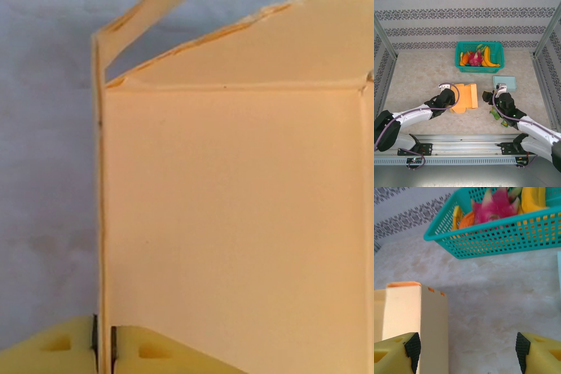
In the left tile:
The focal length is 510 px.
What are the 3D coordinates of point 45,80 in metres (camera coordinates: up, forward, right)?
(0.047, 0.219, -0.063)

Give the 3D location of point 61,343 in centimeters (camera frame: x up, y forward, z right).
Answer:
(-2.5, 8.0, -2.0)

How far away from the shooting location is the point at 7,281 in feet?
0.601

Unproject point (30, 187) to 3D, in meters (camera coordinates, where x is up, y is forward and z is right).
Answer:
(0.000, 0.199, -0.063)

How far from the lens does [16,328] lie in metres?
0.178

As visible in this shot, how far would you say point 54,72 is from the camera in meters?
0.222

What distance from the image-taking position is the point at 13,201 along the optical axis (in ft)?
0.640

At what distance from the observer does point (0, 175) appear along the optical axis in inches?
7.77

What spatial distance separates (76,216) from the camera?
0.201 metres

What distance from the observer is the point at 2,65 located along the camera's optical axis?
21.6 cm

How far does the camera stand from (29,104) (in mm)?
213

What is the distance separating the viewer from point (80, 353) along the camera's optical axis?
0.078 metres
